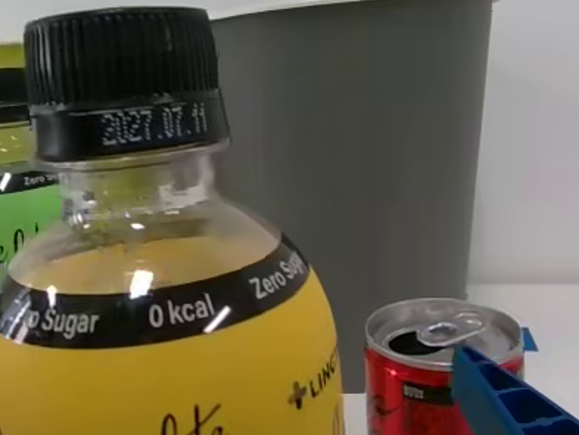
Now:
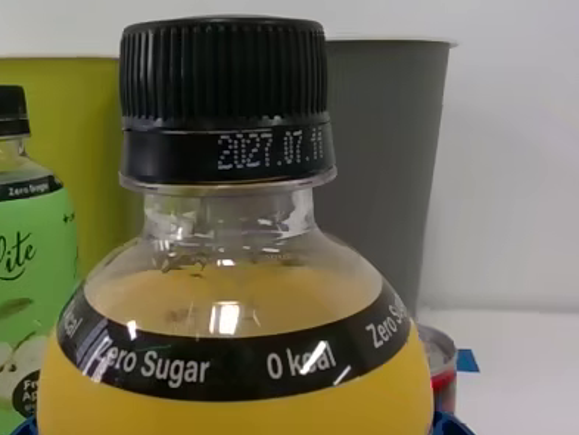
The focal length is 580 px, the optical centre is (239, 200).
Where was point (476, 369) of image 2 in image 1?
[535, 348]
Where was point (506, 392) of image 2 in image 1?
[569, 372]
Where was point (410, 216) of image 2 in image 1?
[457, 187]
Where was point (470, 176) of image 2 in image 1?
[518, 141]
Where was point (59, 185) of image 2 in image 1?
hidden
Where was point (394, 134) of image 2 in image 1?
[437, 99]
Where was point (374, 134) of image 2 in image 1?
[416, 100]
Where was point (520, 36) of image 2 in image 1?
out of view
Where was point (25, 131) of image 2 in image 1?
hidden
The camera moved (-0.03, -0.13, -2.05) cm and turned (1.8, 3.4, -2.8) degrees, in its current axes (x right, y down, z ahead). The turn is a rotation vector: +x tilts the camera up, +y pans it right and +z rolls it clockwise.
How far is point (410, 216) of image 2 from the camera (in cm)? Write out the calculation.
Match in image 1: (457, 187)
Lens distortion: small
Corrected for the turn = (457, 187) rotated by (-1.8, -3.4, 2.8) degrees = (418, 215)
Parallax in x = 418 - 410 = 8 px, too small to triangulate
Estimated depth ≈ 37.6 cm
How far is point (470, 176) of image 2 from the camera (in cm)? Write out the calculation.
Match in image 1: (518, 141)
Lens distortion: small
Corrected for the turn = (518, 141) rotated by (-1.8, -3.4, 2.8) degrees = (478, 173)
Parallax in x = 478 - 470 = 8 px, too small to triangulate
Estimated depth ≈ 50.7 cm
